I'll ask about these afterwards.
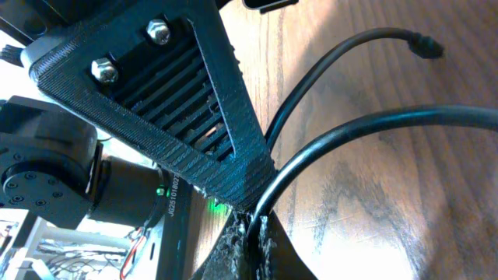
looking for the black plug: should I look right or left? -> right
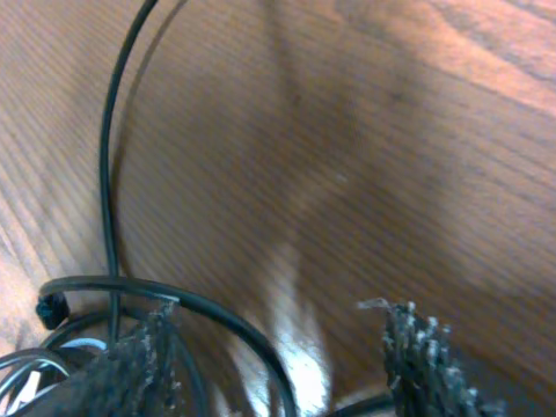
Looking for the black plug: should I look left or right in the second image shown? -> left
